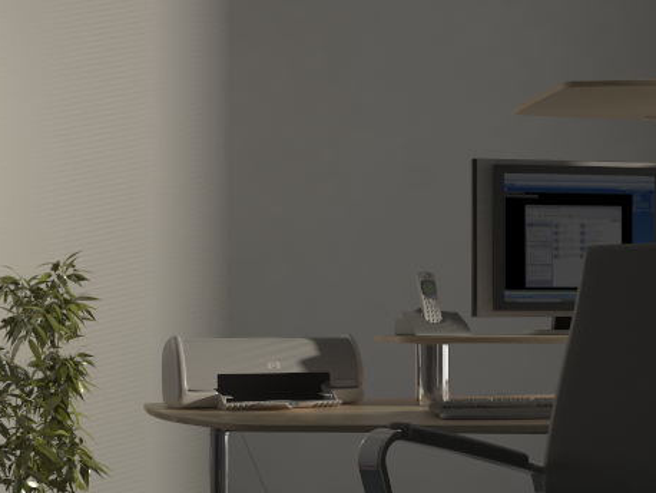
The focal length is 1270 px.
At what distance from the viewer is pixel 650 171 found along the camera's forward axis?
118 inches

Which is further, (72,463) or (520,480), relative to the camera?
(520,480)

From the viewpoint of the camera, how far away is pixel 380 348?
454cm

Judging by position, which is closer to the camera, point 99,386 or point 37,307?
point 37,307

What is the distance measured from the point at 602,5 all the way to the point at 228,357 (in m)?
2.54

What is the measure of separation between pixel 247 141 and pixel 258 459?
3.63 feet

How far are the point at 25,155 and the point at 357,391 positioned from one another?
1.91m

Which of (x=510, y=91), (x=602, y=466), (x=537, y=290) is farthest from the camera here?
(x=510, y=91)

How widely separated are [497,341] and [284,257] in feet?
5.86

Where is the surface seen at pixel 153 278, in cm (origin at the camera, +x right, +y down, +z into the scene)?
(-59, 11, 443)

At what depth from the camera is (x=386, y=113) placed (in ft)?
15.1

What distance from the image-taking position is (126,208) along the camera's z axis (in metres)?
4.43

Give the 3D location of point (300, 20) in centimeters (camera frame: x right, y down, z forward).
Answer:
(-9, -80, 456)

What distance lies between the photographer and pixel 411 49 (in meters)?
4.62

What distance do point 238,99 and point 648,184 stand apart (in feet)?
6.18

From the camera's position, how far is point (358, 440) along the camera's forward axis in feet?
14.8

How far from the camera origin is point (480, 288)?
2.97 metres

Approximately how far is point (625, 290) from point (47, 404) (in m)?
2.38

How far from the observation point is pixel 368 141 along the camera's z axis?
4580mm

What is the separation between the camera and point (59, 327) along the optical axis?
12.8 ft

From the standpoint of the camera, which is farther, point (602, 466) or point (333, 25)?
point (333, 25)

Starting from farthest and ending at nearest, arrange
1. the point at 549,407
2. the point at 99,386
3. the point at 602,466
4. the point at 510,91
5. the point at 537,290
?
the point at 510,91, the point at 99,386, the point at 537,290, the point at 549,407, the point at 602,466

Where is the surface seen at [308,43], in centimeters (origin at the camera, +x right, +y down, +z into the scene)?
(-6, -72, 456)
